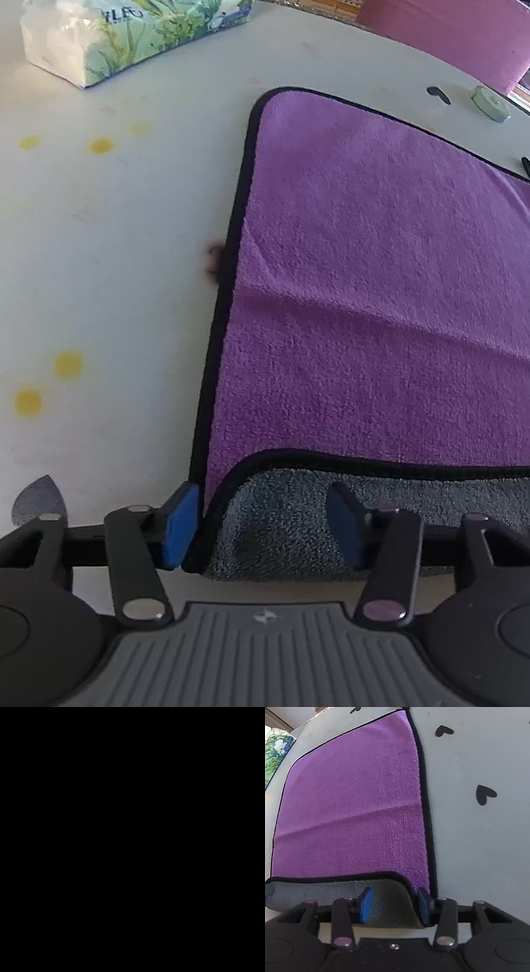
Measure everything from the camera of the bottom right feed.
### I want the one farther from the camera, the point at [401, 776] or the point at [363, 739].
The point at [363, 739].

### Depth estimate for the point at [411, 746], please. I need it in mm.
213 mm.

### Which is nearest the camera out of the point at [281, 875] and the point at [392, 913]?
The point at [392, 913].

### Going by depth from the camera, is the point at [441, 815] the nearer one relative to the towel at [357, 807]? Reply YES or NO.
YES.

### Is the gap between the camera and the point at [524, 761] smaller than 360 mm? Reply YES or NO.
YES.

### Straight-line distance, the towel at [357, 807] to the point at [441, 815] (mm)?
106 mm.

